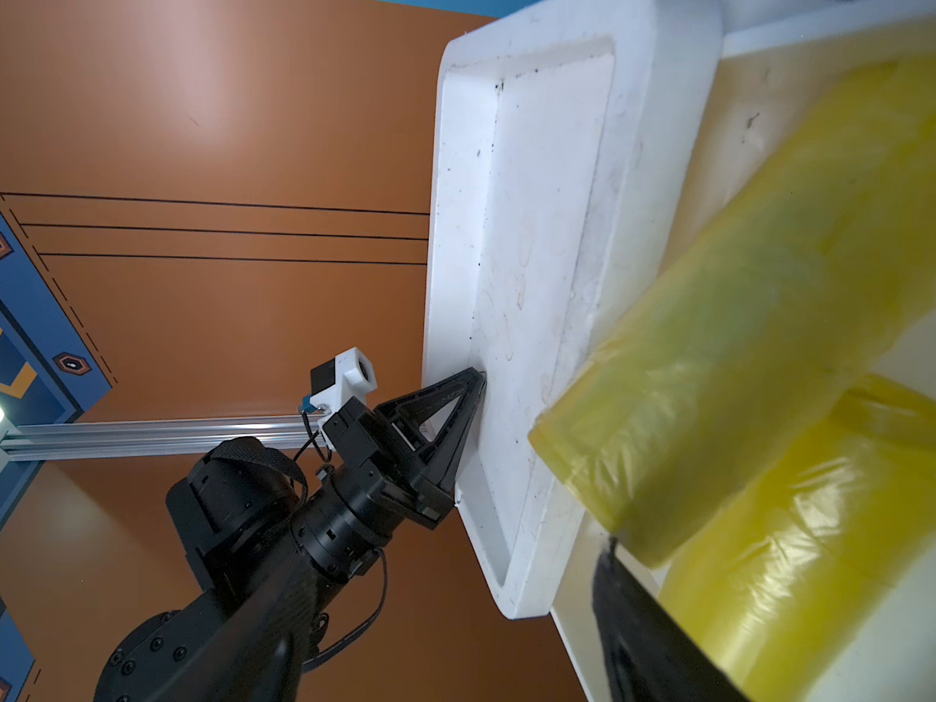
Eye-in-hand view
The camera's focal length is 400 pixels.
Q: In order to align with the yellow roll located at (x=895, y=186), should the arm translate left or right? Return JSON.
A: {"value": "right"}
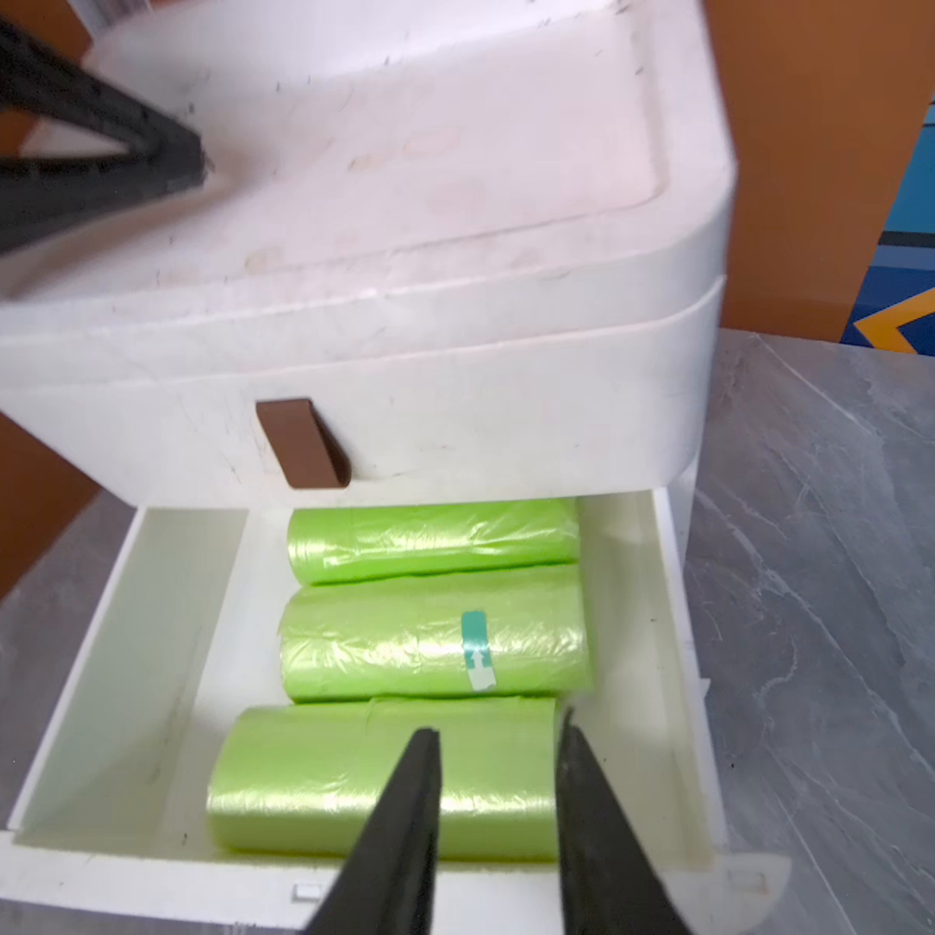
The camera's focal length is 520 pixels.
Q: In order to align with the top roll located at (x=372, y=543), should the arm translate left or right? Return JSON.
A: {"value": "left"}
